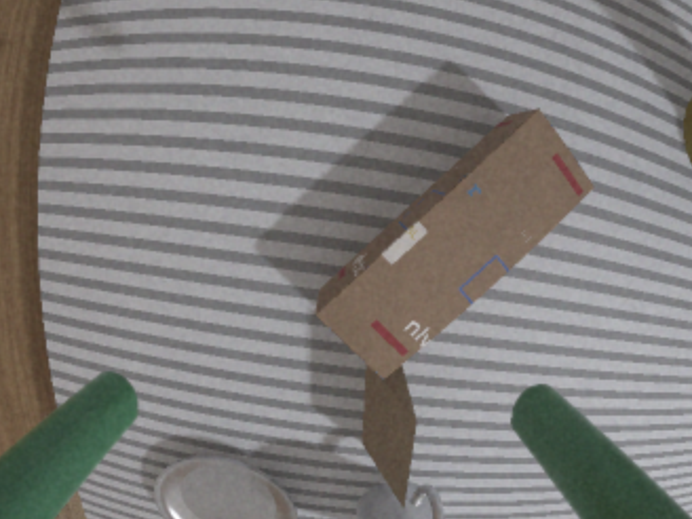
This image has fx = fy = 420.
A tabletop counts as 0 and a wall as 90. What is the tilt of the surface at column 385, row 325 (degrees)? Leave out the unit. 0
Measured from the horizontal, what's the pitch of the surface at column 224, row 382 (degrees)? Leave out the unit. 0
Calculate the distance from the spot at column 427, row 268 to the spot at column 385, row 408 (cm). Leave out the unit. 12
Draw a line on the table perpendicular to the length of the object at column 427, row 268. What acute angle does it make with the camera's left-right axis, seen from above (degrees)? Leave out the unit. 47
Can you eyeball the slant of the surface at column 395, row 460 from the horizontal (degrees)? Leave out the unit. 71
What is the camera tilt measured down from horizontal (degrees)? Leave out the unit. 77
